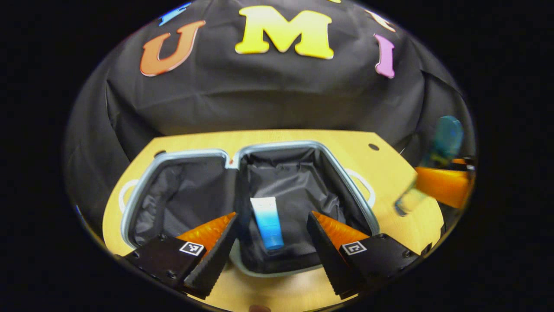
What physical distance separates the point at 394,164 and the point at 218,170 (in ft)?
1.893

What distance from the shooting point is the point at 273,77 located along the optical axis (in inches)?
14.85

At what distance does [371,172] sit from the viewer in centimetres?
34.6

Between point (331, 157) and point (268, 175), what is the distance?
0.154 m

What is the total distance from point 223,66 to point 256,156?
0.356 meters

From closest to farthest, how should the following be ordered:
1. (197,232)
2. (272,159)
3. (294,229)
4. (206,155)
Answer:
(197,232) < (294,229) < (206,155) < (272,159)

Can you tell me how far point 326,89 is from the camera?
415 millimetres

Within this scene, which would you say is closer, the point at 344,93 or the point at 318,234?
the point at 318,234

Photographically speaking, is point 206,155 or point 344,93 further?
point 344,93

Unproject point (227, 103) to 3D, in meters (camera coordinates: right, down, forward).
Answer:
(-0.170, -0.213, 0.421)

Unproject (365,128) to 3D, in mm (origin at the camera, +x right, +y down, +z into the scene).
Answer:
(427, -160, 544)

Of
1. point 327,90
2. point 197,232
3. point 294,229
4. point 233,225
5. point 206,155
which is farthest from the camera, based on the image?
point 327,90

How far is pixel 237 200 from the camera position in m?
0.205

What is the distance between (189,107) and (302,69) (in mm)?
425

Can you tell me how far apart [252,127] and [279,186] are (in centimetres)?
30.6

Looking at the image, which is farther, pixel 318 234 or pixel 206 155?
pixel 206 155

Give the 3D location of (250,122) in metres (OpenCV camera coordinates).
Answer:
(-0.095, -0.146, 0.487)

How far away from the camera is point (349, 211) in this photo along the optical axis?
21.4cm

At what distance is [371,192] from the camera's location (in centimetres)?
28.7

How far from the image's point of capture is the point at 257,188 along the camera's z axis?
282 millimetres

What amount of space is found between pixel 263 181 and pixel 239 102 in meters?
0.318

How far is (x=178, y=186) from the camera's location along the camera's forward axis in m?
0.234

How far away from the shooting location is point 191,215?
0.184 meters
